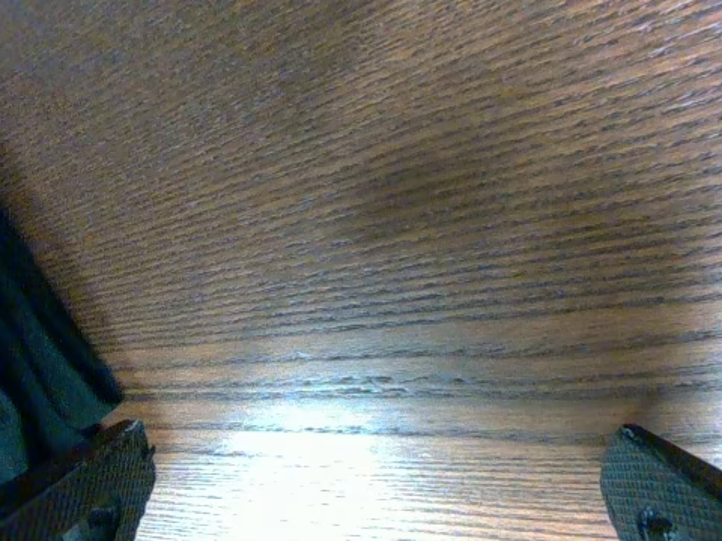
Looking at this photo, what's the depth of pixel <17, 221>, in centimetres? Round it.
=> I'd say 17 centimetres.
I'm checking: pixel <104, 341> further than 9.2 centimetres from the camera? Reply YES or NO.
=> YES.
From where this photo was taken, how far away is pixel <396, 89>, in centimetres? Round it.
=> It's 10 centimetres away.
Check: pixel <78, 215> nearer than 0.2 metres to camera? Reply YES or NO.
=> YES.
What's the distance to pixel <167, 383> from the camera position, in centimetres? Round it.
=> I'd estimate 15 centimetres.
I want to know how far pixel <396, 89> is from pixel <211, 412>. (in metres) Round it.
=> They're about 0.11 metres apart.
